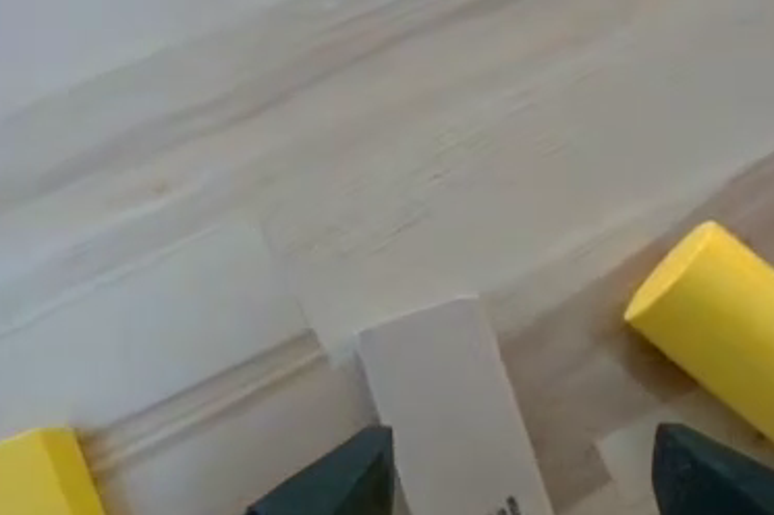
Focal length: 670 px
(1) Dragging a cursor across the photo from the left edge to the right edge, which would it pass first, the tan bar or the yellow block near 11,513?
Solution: The yellow block
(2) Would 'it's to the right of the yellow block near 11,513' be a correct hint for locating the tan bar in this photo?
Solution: Yes
